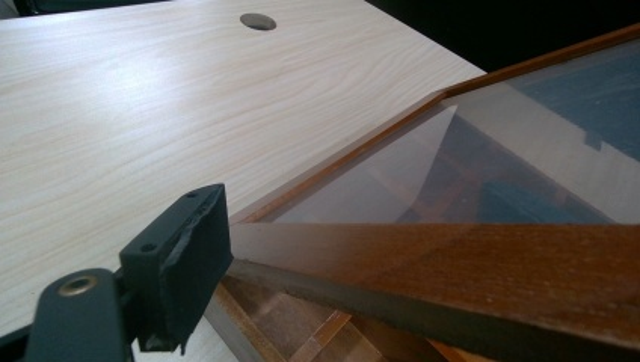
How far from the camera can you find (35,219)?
0.669 feet

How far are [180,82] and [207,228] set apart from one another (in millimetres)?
288

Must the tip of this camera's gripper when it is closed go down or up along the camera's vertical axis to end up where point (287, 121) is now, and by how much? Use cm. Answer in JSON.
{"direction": "up", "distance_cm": 6.5}

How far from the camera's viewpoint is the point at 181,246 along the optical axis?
0.227ft

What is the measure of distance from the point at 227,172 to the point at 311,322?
0.133 meters

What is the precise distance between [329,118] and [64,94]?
0.238 metres

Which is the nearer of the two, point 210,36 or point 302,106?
point 302,106

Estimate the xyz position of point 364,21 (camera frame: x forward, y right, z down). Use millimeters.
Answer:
(533, 75, -260)

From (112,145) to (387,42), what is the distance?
40.4 centimetres

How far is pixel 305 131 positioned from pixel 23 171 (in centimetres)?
21.7

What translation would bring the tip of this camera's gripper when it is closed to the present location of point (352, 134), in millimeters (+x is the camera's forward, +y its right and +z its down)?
(220, 24, -53)

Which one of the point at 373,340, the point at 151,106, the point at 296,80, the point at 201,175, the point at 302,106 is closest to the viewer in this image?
the point at 373,340

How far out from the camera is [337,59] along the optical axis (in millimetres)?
426

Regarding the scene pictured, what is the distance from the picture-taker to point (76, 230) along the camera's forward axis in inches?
8.10

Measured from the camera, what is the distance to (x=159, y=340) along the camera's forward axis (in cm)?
6.4

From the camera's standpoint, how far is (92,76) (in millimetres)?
299

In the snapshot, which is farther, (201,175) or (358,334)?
(201,175)

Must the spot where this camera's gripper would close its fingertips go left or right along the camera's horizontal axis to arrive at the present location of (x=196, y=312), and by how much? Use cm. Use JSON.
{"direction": "left", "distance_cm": 3.8}

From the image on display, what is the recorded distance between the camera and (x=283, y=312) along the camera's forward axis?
19.8cm

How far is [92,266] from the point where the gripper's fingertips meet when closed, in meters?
0.173

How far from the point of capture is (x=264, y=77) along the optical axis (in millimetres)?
361

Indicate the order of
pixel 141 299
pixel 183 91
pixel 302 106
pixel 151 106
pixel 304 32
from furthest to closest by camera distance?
1. pixel 304 32
2. pixel 302 106
3. pixel 183 91
4. pixel 151 106
5. pixel 141 299

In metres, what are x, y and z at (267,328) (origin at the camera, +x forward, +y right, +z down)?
(0.190, -0.029, 0.086)

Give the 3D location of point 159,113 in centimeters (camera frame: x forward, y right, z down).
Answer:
(28.7, -14.1, -5.9)

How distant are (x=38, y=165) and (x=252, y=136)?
0.157 meters

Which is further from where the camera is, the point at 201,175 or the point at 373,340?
the point at 201,175

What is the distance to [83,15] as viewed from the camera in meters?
0.358
